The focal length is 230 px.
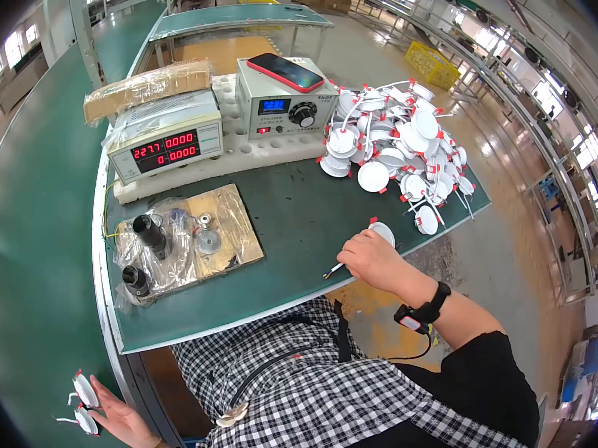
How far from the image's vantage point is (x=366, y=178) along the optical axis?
0.514m

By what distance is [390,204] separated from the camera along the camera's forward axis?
0.535 metres

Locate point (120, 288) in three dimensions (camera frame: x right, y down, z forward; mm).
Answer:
(-314, 113, 301)

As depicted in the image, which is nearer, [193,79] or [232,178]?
[193,79]

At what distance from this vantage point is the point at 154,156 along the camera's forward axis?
33.4 cm

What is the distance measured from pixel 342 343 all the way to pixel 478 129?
13.588ft

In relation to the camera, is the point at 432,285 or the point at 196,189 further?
the point at 196,189

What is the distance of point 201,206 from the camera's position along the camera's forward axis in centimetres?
42.0

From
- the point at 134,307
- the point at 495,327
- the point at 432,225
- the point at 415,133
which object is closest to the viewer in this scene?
the point at 495,327

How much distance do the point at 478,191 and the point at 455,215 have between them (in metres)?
0.229

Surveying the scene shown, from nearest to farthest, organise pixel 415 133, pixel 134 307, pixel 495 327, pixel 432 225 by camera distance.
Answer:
1. pixel 495 327
2. pixel 134 307
3. pixel 415 133
4. pixel 432 225

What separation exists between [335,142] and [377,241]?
24.0cm

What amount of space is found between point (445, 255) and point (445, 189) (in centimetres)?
115.2

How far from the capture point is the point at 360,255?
1.217ft

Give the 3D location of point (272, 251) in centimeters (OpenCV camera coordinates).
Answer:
(-5.0, 5.3, 43.1)

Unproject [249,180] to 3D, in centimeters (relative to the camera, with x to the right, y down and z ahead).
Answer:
(-10.8, -9.5, 48.4)

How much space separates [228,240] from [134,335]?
0.269 m

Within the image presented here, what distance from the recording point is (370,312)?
1135 mm

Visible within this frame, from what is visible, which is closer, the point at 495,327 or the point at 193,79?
the point at 495,327

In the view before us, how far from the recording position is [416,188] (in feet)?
1.710

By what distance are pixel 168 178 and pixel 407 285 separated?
1.640 feet

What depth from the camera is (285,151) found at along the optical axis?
49.8cm

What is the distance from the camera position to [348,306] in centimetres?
116.0
